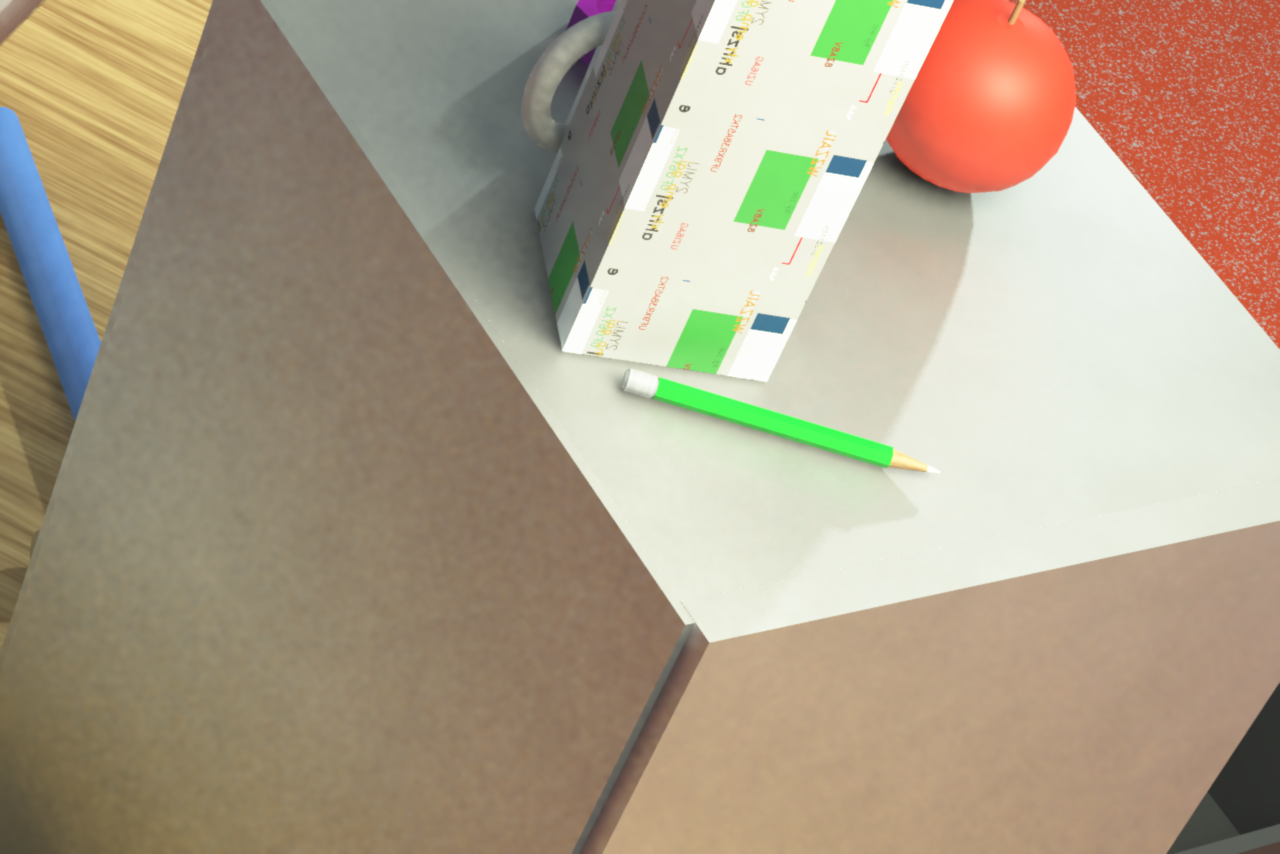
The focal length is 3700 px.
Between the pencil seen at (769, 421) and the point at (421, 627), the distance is 0.5 ft.
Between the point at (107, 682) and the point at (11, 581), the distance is 0.9 ft.
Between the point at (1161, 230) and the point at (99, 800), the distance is 1.6 ft.
